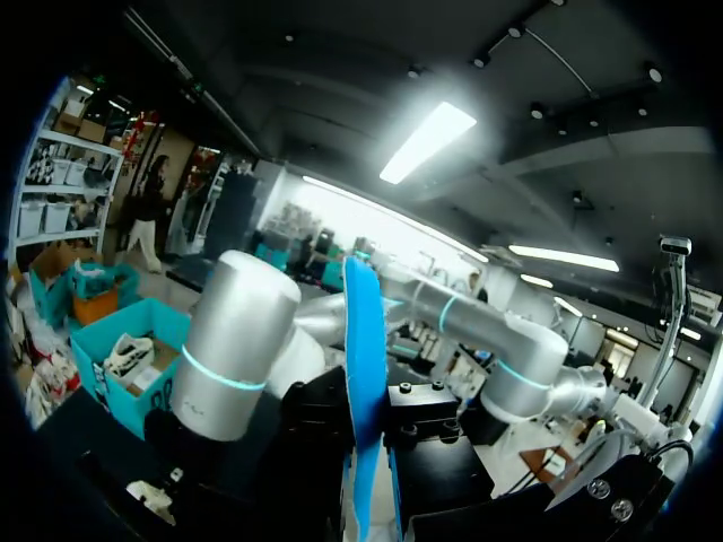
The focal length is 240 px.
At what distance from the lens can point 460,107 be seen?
4.322 ft

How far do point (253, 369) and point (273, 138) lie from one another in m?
5.234

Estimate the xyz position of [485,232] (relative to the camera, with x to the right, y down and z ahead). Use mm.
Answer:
(2641, -1025, 4878)

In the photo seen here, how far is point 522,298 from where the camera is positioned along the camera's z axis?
16.451 feet

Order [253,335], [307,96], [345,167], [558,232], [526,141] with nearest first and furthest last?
[253,335]
[526,141]
[307,96]
[558,232]
[345,167]

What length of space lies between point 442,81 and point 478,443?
352.5 cm

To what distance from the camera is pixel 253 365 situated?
0.177 meters

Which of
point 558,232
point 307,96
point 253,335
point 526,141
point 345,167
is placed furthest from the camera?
point 345,167

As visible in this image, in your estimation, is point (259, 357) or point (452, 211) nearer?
point (259, 357)

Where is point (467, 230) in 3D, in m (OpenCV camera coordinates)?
(2.151, -1.011, 4.824)

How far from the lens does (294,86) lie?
7.985 feet

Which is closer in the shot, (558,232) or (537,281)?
(558,232)

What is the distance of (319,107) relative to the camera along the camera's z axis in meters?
2.862

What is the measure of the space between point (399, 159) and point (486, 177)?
118.5cm

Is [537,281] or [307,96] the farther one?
[537,281]

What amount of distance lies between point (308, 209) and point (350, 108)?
2495 mm

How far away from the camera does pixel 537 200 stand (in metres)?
2.471

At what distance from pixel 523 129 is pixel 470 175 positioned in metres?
1.032

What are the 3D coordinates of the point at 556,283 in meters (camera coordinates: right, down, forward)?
(4.892, 0.170, 4.803)

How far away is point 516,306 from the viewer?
503.7 cm

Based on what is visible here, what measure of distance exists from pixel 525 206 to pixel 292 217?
4.350 m

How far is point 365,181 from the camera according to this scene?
183.95 inches

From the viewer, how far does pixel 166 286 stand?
4.728ft
